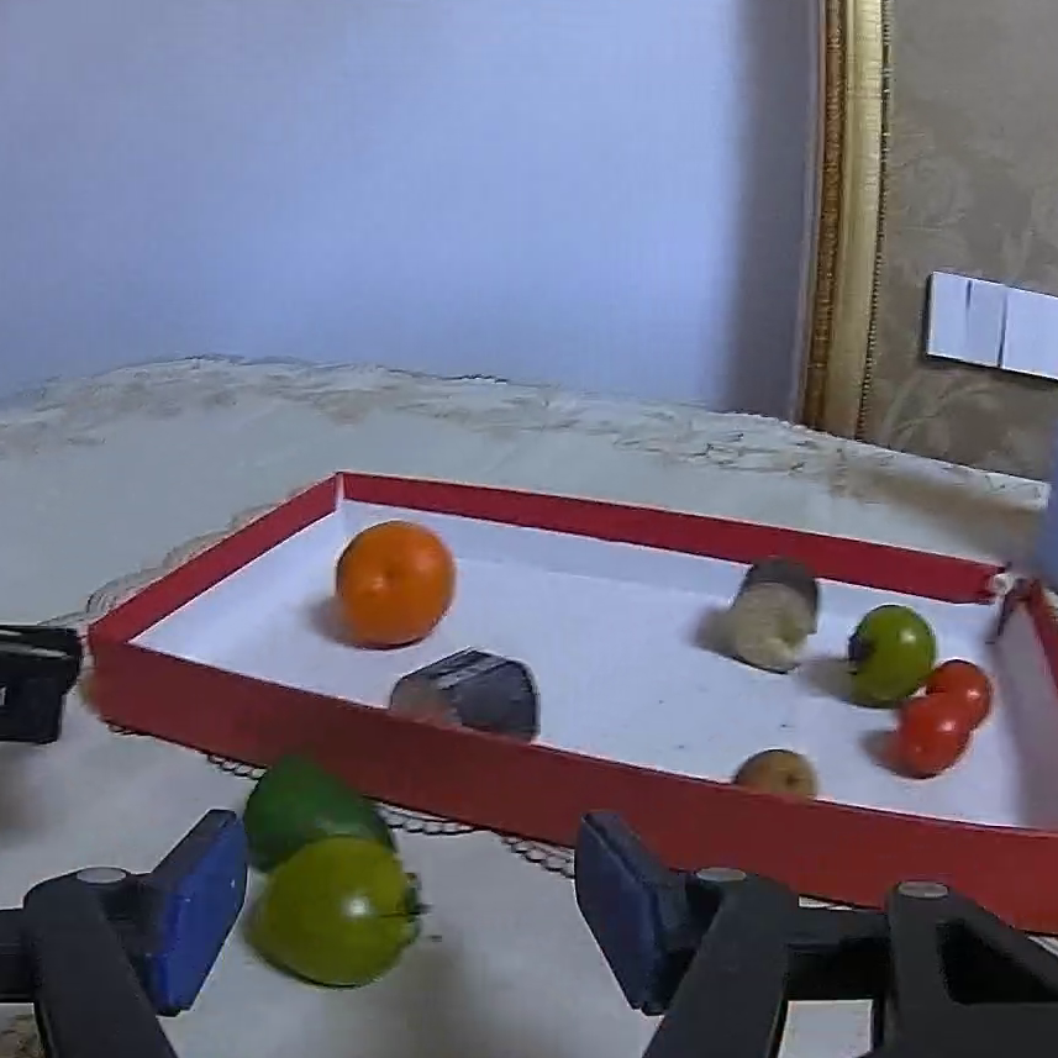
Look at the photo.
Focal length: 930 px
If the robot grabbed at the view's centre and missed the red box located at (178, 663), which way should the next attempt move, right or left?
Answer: left
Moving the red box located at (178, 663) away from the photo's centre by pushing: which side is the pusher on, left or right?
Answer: right
